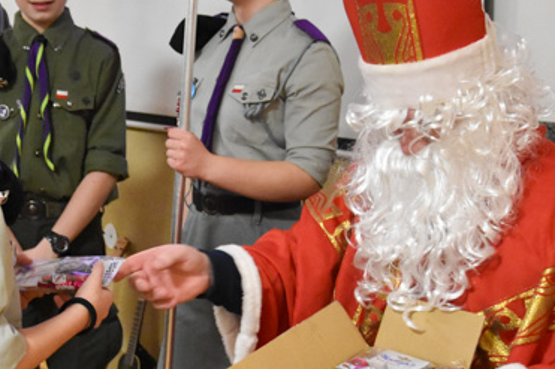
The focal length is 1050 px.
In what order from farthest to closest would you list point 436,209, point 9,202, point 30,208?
1. point 30,208
2. point 436,209
3. point 9,202

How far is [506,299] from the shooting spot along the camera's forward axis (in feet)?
5.96

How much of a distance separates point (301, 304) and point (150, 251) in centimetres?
33

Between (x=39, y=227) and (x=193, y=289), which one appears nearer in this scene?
(x=193, y=289)

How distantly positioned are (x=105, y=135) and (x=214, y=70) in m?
0.33

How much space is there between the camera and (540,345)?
182cm

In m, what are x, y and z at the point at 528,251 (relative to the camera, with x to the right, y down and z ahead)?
(0.42, 0.12, 1.82)

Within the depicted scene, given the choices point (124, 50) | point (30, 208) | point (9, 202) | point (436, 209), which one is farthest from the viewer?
point (124, 50)

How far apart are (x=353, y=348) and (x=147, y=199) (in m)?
2.05

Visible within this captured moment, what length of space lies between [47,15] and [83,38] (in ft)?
0.37

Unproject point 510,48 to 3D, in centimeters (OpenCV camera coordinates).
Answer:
(41, -24, 199)

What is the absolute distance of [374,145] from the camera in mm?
1986

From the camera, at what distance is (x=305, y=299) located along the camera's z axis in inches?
80.7

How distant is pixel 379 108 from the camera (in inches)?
75.5

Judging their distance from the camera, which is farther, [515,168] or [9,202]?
[515,168]

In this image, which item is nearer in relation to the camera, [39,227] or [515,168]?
[515,168]

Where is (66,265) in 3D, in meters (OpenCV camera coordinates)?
(-0.35, 0.13, 1.74)

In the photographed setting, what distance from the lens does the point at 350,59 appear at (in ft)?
9.65

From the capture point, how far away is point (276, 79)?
8.09ft

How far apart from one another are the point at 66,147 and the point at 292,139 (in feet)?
2.00

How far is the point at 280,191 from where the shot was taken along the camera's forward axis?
94.2 inches

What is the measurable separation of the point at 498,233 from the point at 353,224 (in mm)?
314

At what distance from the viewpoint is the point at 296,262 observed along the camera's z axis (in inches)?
81.6
